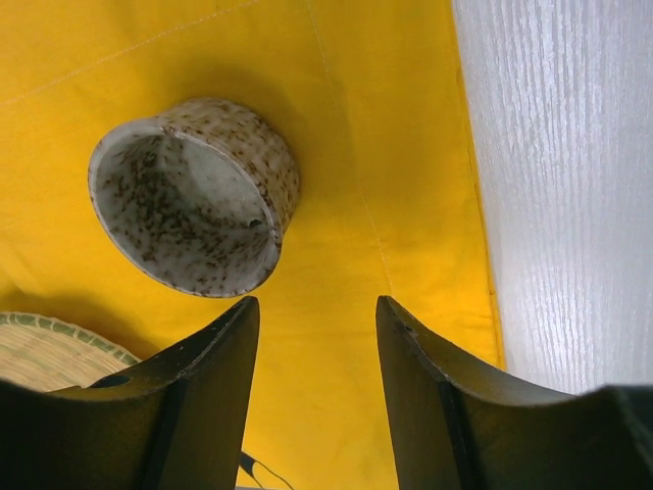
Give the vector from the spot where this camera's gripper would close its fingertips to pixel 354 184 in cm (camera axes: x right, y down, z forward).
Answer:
(1.5, -4.6, 1.0)

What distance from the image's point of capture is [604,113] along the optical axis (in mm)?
126

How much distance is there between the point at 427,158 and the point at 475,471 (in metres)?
0.110

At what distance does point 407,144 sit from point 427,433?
99 millimetres

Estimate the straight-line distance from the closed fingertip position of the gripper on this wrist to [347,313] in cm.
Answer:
5.7

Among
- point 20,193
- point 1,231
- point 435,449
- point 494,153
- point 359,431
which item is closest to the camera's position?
point 435,449

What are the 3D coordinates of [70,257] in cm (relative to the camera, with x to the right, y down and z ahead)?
(-14.4, 0.5, 22.3)

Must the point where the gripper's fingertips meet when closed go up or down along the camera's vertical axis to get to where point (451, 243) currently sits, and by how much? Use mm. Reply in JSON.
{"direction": "up", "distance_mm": 22}

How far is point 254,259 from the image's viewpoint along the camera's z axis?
0.156 m

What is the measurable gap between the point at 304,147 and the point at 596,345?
0.160m

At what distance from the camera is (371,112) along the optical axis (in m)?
0.141

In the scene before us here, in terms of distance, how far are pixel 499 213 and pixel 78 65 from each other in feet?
0.570

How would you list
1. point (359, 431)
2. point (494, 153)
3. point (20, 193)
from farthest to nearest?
point (359, 431), point (20, 193), point (494, 153)

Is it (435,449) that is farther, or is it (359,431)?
(359,431)

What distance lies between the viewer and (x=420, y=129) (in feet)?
0.461

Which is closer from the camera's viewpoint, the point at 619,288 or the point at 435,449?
the point at 435,449

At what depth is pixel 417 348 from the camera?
0.310ft

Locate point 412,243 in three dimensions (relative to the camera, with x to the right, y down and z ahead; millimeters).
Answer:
(36, -2, 169)

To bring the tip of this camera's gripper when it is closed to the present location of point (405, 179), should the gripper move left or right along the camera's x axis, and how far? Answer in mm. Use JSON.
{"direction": "right", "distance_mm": 34}

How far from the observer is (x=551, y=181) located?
14.2 cm

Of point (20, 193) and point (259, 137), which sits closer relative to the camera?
point (259, 137)

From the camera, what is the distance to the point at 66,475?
4.3 cm

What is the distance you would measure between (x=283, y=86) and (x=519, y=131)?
8.3 centimetres

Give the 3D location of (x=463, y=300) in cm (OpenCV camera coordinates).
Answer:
(6.3, 2.4, 18.2)

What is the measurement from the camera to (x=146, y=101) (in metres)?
0.157

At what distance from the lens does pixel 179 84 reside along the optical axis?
15.0 centimetres

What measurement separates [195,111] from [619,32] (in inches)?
5.12
